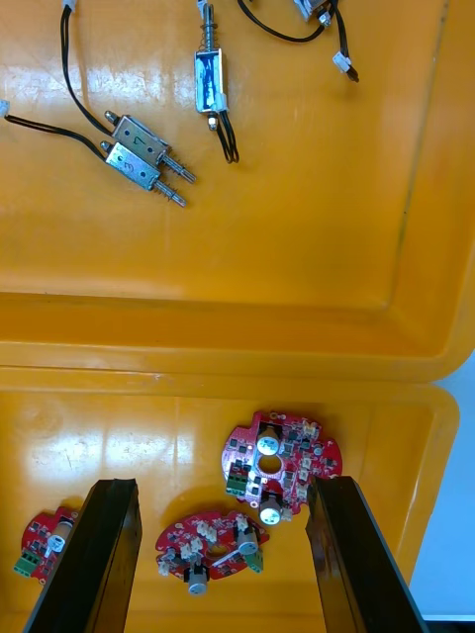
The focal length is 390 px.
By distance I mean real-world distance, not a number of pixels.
The segment joining point (444, 372) and point (257, 497) has a length of 0.175 m.
The camera sees point (257, 497) at a depth of 0.304 m.
Relative to the camera, point (444, 372) sits at a depth of 0.212 m.
From where the picture was taken, point (206, 71) is about 0.208 m away.
Of point (444, 111) and point (332, 411), the lower depth value goes to point (444, 111).
Comparing how far point (110, 28) and point (160, 556) are from the camera, the nearer is point (110, 28).
Between point (332, 411) and point (160, 556), the distance is 0.187 m.
As the crow flies, point (444, 111) to point (206, 71) is 0.133 m.
